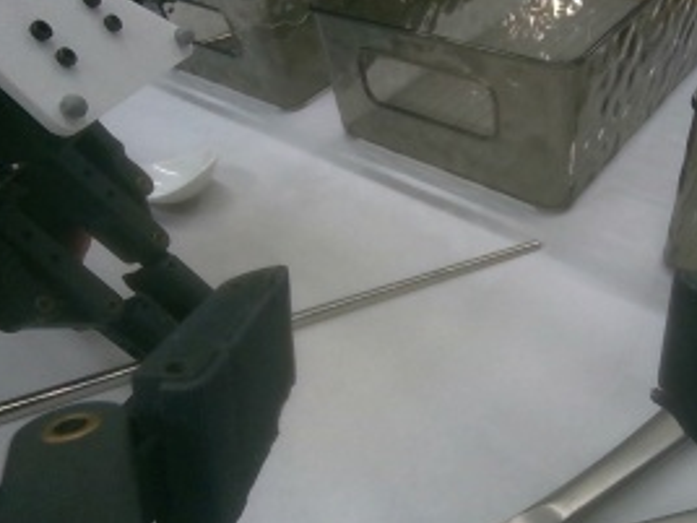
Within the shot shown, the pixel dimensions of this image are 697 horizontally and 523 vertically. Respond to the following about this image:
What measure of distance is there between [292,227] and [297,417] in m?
0.110

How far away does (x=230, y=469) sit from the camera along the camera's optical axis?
0.073 meters

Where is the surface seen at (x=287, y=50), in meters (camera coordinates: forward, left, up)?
(0.353, 0.036, 0.129)

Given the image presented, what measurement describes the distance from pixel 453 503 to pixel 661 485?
6.6 centimetres

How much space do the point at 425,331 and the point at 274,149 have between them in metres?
0.172

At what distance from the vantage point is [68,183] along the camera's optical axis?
0.206m

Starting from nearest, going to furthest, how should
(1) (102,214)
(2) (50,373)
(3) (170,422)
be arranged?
1. (3) (170,422)
2. (1) (102,214)
3. (2) (50,373)

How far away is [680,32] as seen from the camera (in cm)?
27.6

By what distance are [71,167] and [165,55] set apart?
0.209ft

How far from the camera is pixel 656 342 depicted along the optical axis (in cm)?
19.9

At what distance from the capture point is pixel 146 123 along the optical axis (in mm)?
402

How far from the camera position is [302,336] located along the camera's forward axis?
24.0 cm

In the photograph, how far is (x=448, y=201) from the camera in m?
0.281

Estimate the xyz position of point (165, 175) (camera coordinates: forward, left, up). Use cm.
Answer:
(33.6, 10.2, 4.8)

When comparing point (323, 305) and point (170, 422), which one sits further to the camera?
point (323, 305)

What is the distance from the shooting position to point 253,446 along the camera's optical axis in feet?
0.266

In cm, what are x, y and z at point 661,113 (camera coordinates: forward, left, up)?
(29.7, -17.6, 8.4)

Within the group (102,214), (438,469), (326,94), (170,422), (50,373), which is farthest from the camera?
(326,94)

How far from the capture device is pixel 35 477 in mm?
59

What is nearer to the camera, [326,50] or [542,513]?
[542,513]

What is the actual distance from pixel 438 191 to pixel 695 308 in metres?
0.210

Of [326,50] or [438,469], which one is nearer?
[438,469]

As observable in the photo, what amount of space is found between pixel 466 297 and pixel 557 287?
3.8cm
